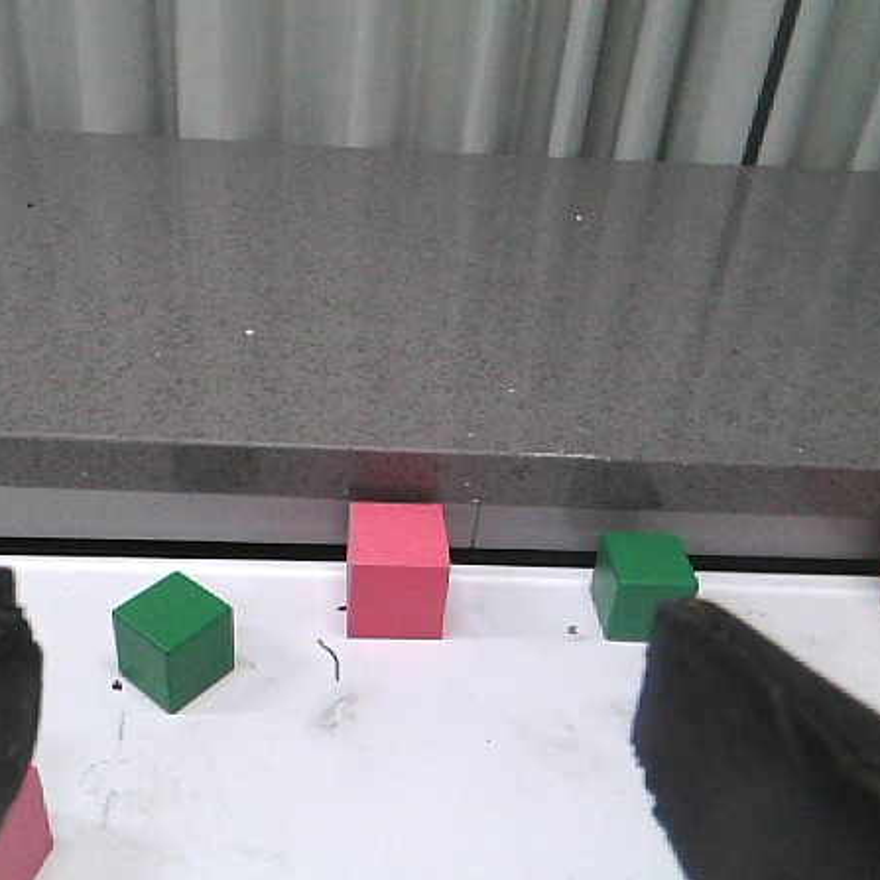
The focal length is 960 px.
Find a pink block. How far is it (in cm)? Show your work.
Location: (400, 550)
Edge pixels: (397, 504), (397, 636)
Apparent span = 636 − 504 = 132 px
Real span ≈ 8.1 cm
Depth = focal length × real span ÷ apparent span = 960 × 8.1 ÷ 132 = 58.9 cm
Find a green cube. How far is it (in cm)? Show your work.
Location: (172, 630)
Edge pixels: (124, 676), (223, 602)
Apparent span = √((223 − 124)² + (676 − 602)²) = 124 px
Real span ≈ 7.2 cm
Depth = focal length × real span ÷ apparent span = 960 × 7.2 ÷ 124 = 55.7 cm
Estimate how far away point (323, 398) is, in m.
0.649
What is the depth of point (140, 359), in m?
0.682
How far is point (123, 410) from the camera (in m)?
0.625
